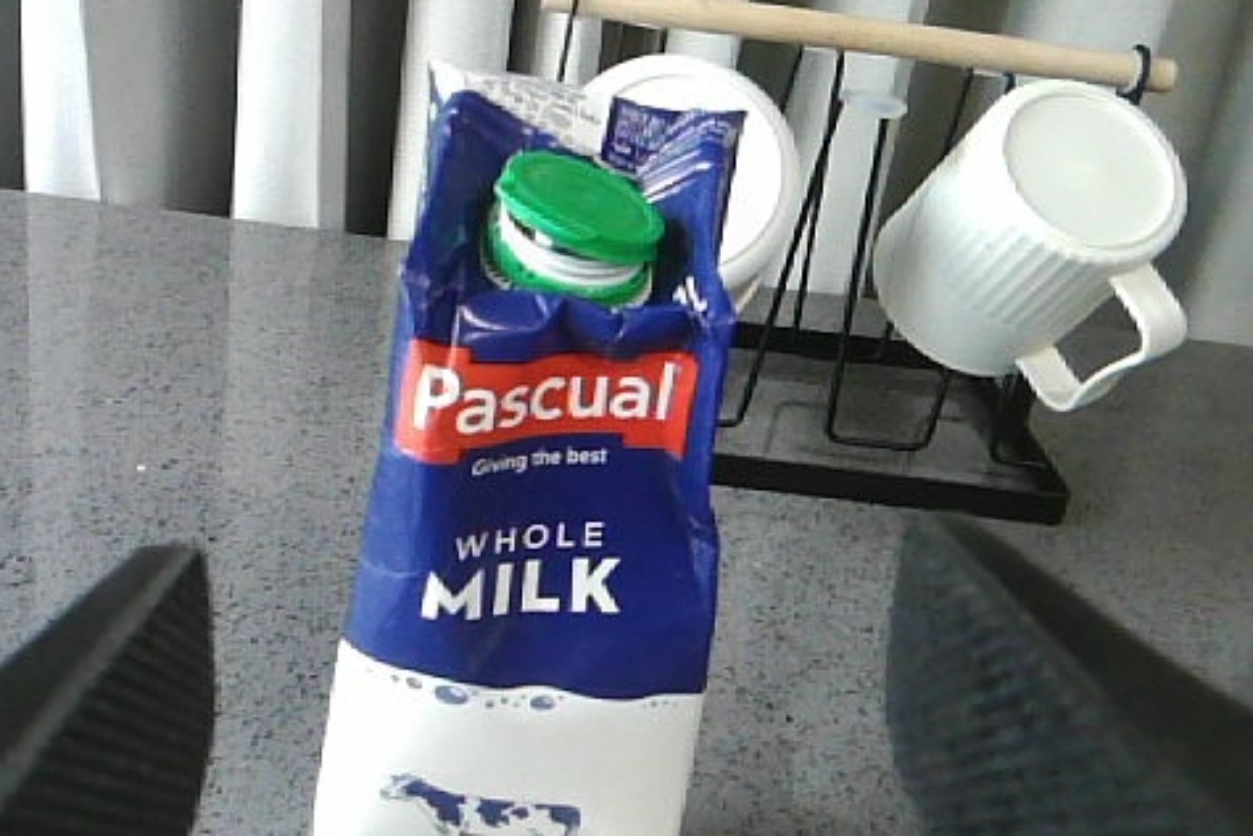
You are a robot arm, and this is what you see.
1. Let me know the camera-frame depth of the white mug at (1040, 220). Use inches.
The depth is 17.2in.
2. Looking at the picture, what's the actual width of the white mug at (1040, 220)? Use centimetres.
roughly 9.8cm
